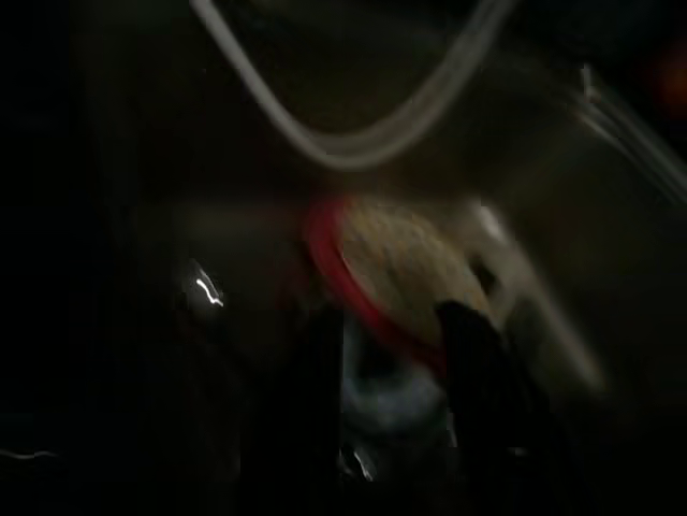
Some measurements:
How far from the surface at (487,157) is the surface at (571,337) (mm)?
roughly 217 millimeters

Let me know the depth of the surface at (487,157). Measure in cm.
roughly 46.8 centimeters

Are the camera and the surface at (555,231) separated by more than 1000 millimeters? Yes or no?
no

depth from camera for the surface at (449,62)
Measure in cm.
roughly 34.1 centimeters

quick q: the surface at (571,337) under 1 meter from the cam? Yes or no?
yes

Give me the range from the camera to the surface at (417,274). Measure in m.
roughly 0.387 meters

